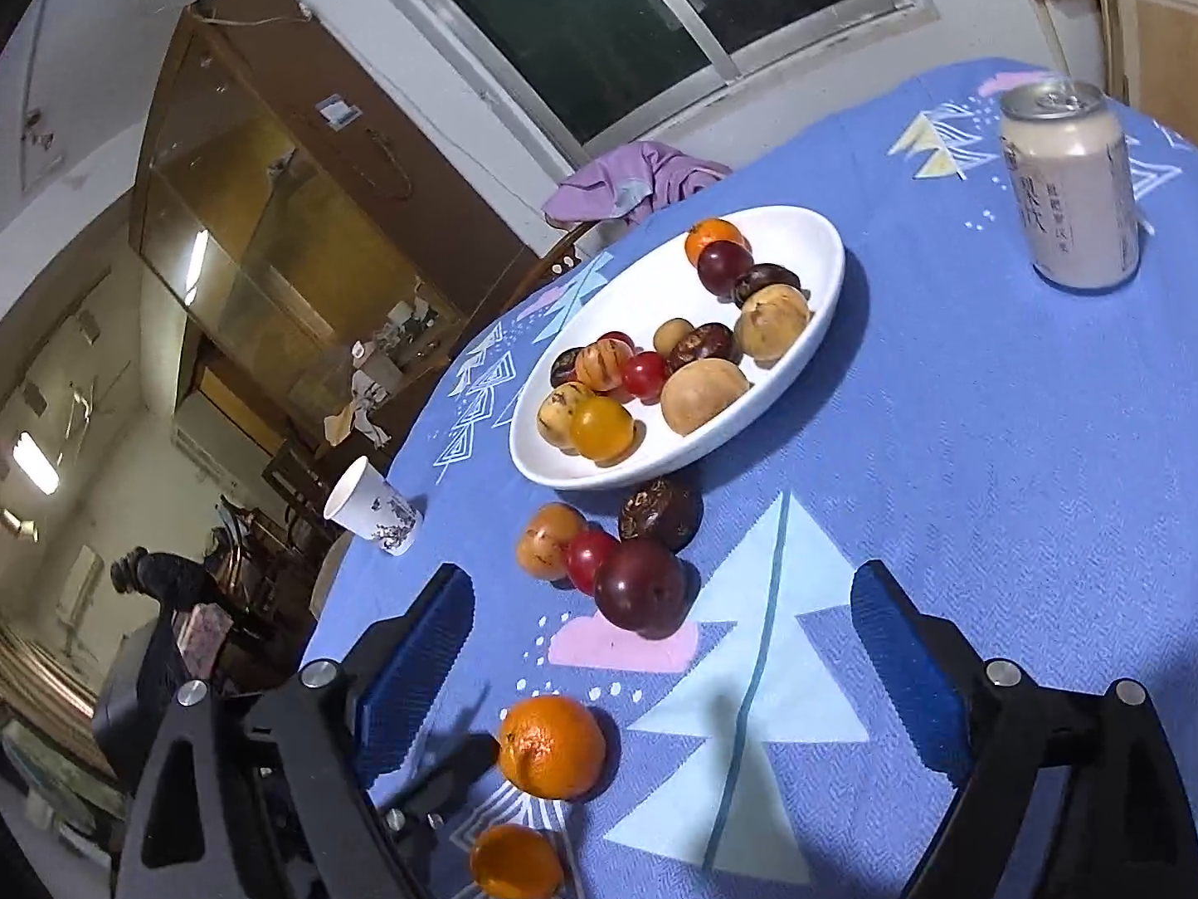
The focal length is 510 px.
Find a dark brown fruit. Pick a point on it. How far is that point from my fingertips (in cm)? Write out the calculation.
Where the fingertips would meet: pixel (668, 569), depth ≈ 12.9 cm
Dark brown fruit: pixel (663, 512), depth ≈ 23.6 cm
Forward = object depth − fingertip depth = 23.6 − 12.9 = 10.7 cm
Right of the fingertips ≈ -0.2 cm
Down from the fingertips ≈ 0.3 cm
Distance = √(forward² + right² + down²) = √(10.7² + (-0.2)² + 0.3²) = 10.7 cm
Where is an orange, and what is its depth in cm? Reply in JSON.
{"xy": [552, 745], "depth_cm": 16.7}
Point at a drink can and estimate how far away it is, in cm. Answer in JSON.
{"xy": [1055, 152], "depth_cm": 13.7}
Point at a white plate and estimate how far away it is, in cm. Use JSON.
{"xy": [659, 290], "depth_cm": 41.8}
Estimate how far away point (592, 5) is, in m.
1.058
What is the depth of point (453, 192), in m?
1.309
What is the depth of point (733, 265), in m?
0.328
